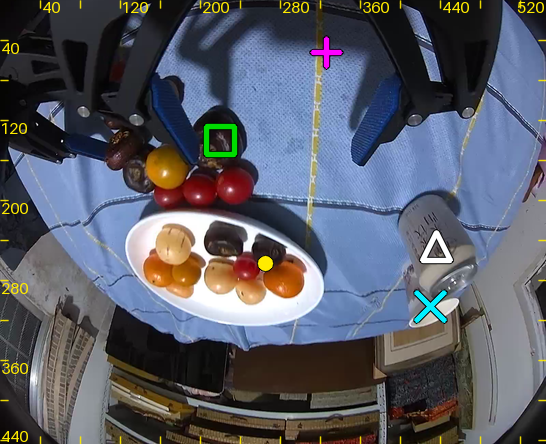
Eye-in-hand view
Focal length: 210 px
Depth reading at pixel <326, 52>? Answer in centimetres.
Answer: 11 centimeters
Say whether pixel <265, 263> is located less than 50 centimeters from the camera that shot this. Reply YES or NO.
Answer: YES
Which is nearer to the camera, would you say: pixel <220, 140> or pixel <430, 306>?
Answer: Pixel <220, 140>
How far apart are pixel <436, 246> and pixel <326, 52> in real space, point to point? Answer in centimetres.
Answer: 17 centimeters
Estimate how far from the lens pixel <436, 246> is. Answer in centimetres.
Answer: 13 centimeters
